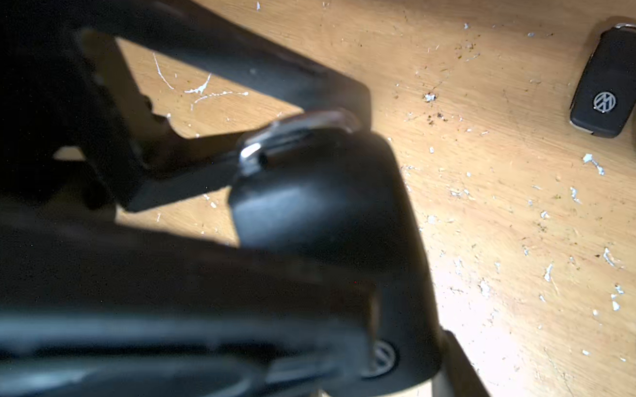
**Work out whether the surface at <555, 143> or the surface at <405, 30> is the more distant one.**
surface at <405, 30>

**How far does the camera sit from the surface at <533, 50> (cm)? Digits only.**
21

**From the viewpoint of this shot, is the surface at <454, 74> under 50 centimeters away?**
Yep

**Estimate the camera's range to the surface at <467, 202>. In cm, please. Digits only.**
24

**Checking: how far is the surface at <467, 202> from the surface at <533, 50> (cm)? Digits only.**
11

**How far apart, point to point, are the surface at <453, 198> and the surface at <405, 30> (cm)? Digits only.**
13

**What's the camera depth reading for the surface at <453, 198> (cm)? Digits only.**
24

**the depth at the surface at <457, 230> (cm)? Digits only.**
24

